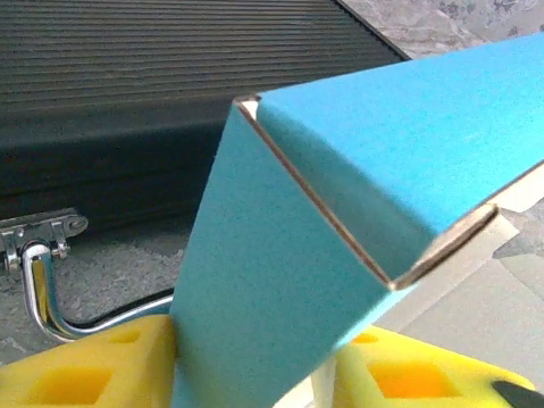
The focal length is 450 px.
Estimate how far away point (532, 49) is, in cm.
9.6
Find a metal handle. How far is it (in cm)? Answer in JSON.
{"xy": [39, 280], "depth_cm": 14.2}
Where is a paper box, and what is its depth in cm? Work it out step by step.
Position in the image: (352, 180)
Opposite edges: (260, 96), (418, 279)
Size in pixels = √((418 − 260)² + (279 − 96)²) = 242 px
True size ≈ 2.9 cm
Distance = focal length × true size / size in pixels = 450 × 2.9 / 242 = 5.4 cm
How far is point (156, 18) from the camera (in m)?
0.20
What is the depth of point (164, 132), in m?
0.15
